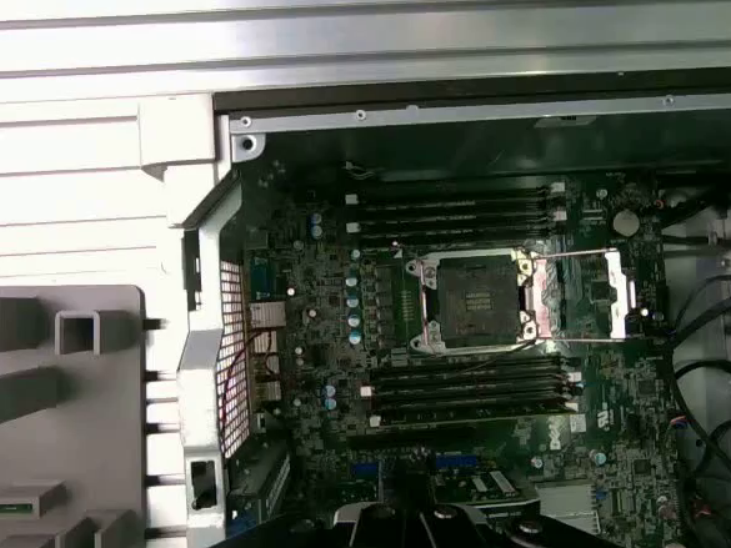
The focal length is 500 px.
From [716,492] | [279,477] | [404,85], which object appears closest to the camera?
[404,85]

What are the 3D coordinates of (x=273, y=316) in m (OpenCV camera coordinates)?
(-0.062, 0.029, 0.332)

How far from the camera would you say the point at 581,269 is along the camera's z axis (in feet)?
1.197

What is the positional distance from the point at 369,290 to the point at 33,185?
27.3cm

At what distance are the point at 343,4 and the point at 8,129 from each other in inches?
10.93

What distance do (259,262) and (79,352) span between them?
15.6 cm

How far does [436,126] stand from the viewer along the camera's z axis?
22.4 centimetres

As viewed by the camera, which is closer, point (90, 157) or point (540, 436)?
point (540, 436)

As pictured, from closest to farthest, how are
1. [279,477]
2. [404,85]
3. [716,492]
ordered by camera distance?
[404,85]
[279,477]
[716,492]

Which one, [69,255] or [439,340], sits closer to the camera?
[439,340]

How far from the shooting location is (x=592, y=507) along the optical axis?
350 millimetres

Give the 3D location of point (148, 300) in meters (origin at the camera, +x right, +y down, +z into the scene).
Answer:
(-0.167, 0.020, 0.382)

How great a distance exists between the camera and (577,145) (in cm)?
28.5

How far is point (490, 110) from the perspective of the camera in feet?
0.712

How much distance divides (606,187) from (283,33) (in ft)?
0.903

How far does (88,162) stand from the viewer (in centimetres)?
38.6

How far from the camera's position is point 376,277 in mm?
358

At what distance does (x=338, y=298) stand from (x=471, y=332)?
10.0 cm

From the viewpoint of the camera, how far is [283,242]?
0.365 m

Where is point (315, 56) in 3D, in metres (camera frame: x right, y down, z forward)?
(-0.039, -0.169, 0.389)

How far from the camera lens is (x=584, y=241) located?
0.366m

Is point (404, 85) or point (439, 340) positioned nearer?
point (404, 85)

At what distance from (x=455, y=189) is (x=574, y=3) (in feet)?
0.589
